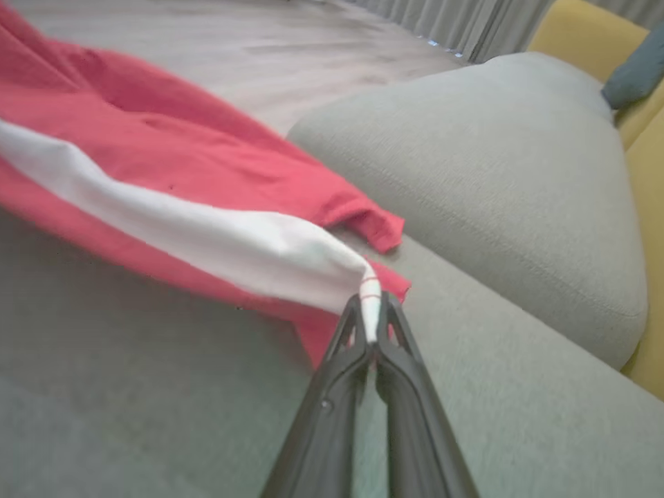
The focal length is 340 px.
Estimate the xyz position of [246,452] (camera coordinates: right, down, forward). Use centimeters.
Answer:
(-3.4, 8.2, 13.4)

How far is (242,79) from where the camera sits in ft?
4.644

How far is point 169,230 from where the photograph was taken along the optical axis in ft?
0.393

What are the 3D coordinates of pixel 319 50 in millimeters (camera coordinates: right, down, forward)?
(-65, -1106, 1997)

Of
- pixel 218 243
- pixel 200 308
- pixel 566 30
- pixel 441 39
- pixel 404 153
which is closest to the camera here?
pixel 218 243

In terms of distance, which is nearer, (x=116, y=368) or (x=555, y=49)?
(x=116, y=368)

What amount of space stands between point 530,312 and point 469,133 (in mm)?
295

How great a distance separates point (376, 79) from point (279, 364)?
6.544 feet

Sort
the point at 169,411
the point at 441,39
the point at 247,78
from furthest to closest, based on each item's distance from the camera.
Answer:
the point at 441,39
the point at 247,78
the point at 169,411

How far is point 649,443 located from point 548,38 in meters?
2.668

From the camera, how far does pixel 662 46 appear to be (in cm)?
110.1

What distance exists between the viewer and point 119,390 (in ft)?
0.470

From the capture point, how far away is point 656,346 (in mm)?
363

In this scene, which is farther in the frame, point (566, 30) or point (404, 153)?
point (566, 30)

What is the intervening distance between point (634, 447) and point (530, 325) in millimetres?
100

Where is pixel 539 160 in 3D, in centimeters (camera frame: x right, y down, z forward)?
(33.5, -14.5, 53.0)

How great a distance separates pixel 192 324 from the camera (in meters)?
0.172

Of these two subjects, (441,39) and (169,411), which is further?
(441,39)

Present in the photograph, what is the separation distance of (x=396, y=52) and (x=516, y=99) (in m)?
2.000

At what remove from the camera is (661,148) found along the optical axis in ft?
2.458

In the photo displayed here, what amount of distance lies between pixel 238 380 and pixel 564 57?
2.728 meters

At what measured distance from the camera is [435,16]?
3146 millimetres

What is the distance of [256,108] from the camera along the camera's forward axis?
1266 millimetres
